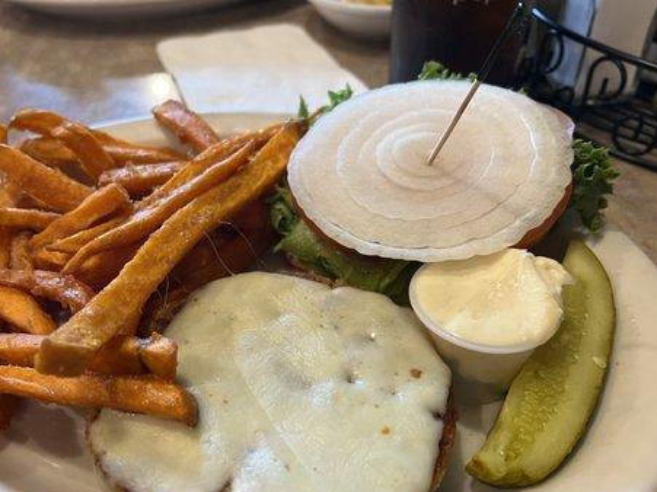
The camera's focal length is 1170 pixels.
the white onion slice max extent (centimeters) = 10.1
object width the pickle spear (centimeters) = 2.6
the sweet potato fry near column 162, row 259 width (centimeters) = 1.2
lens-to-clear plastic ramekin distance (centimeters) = 38.4
